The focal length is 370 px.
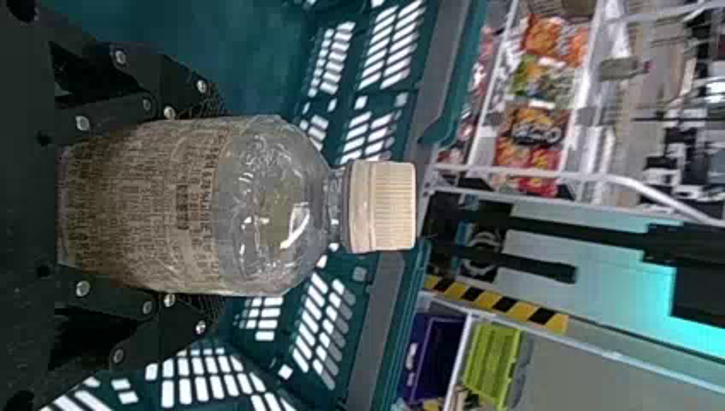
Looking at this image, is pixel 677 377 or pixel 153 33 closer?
pixel 153 33

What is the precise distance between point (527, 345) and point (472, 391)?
0.326 meters

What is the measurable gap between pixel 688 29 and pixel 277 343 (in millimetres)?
7959

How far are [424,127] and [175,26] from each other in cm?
27.1

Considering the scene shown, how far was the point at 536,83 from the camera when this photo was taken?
4.325ft

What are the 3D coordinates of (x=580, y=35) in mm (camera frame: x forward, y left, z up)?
(1339, -773, 613)

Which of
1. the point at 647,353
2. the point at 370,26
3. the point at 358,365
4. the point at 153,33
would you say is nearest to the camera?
the point at 358,365

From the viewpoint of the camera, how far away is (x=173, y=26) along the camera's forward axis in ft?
1.208

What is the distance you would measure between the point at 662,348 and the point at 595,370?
27.5 centimetres

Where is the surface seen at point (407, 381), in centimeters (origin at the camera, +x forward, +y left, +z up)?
(157.9, -17.0, -75.5)

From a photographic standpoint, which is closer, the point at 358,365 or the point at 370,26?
the point at 358,365

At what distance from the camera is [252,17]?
429 millimetres

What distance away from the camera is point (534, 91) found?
1.318 metres

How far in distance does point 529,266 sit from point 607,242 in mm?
413

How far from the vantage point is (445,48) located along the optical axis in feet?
1.085

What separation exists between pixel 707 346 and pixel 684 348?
6.9 cm

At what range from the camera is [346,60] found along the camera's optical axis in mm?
421

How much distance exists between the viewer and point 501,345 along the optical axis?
1.619 m

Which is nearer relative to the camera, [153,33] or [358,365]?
[358,365]

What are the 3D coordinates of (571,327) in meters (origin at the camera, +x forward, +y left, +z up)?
(1.753, -0.970, -0.590)

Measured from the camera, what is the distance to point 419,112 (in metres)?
0.333

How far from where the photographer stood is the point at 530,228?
4.070 feet

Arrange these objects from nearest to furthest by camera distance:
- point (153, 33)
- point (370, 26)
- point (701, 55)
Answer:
point (153, 33) < point (370, 26) < point (701, 55)
